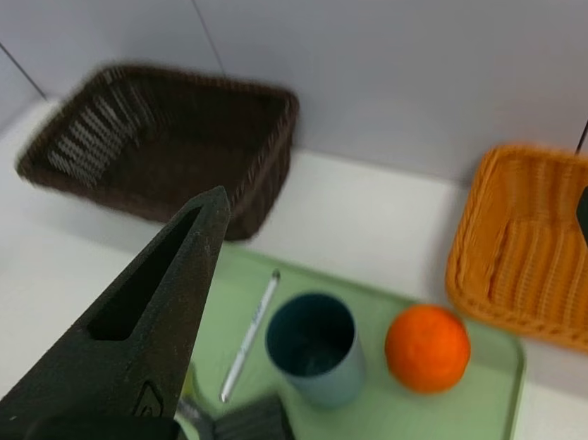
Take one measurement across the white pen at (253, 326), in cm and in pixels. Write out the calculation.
Actual size ≈ 14.2 cm
Endpoints: (221, 401), (278, 270)
Size in the image = √((278 - 221)² + (401 - 270)²) = 143 px
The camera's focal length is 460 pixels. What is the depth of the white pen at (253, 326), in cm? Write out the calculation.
Distance = focal length · actual size / size in the image = 460 · 14.2 / 143 = 45.7 cm
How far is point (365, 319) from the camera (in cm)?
46.7
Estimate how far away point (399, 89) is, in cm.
47.1
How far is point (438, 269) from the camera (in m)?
0.493
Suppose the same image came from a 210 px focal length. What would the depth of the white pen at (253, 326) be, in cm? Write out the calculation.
Distance = focal length · actual size / size in the image = 210 · 14.2 / 143 = 20.9 cm
